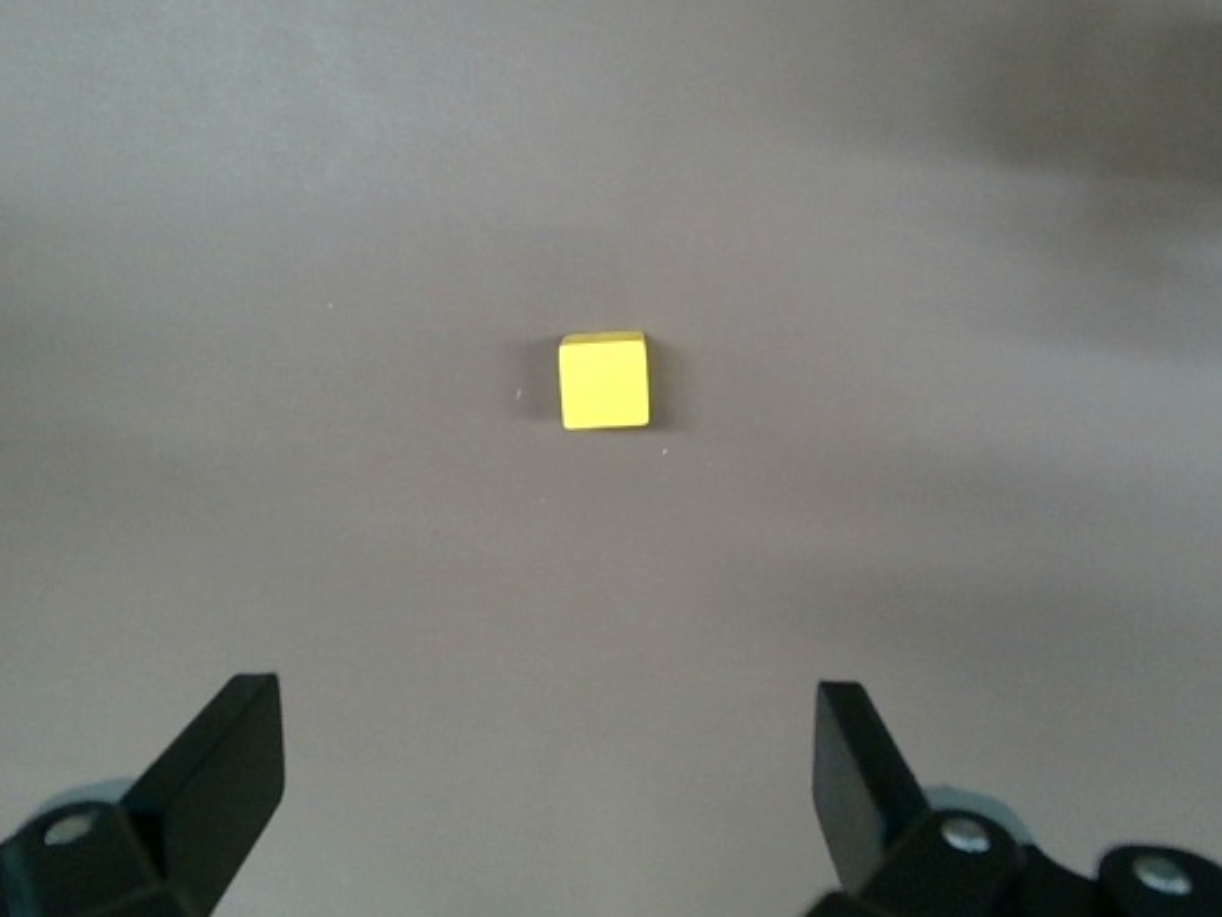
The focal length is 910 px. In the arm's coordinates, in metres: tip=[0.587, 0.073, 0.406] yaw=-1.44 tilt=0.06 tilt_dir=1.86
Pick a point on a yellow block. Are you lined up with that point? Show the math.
Yellow block: pixel (602, 367)
Where the gripper would land: (631, 399)
Offset right in the image ≈ -0.016 m
Offset up in the image ≈ 0.018 m
Image right, in the arm's axes = (cos(yaw), sin(yaw)) = (cos(-1.44), sin(-1.44)) = (0.130, -0.991)
Image up, in the arm's axes = (-sin(yaw), cos(yaw)) = (0.991, 0.130)
Move = offset right × image right + offset up × image up = -0.016 × (0.130, -0.991) + 0.018 × (0.991, 0.130) = (0.016, 0.018) m
Goal = tip + move = (0.587, 0.073) + (0.016, 0.018) = (0.603, 0.091) m
Distance to move = √(0.016² + 0.018²) = 0.024 m
Lined up (within 0.02 m)? 0.024 ≥ 0.02, so no
